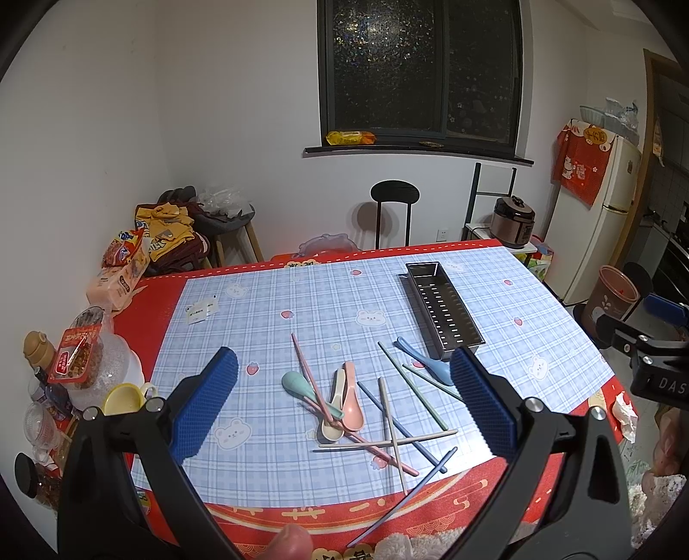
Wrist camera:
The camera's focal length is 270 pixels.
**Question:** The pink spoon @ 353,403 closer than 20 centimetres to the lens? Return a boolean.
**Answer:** False

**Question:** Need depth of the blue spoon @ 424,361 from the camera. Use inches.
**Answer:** 19.0 inches

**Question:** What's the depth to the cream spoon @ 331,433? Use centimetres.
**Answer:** 36.6 centimetres

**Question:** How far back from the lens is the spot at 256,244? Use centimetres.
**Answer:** 140.2 centimetres

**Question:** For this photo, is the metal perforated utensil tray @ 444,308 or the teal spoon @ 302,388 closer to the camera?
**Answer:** The teal spoon

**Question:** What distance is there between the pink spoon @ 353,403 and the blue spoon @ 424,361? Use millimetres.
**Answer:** 164 millimetres

